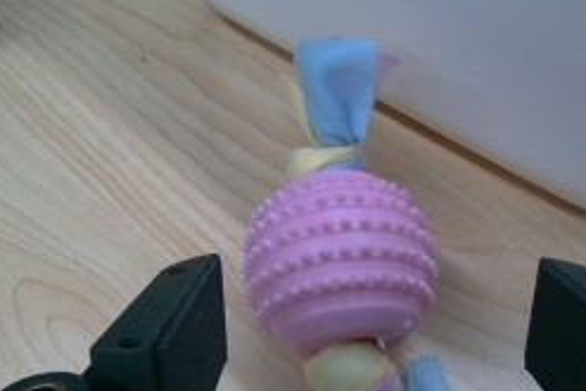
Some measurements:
How wide must the gripper open to fit around the pink ball?
a) 0.052 meters
b) 0.022 meters
c) 0.034 meters
d) 0.014 meters

a) 0.052 meters

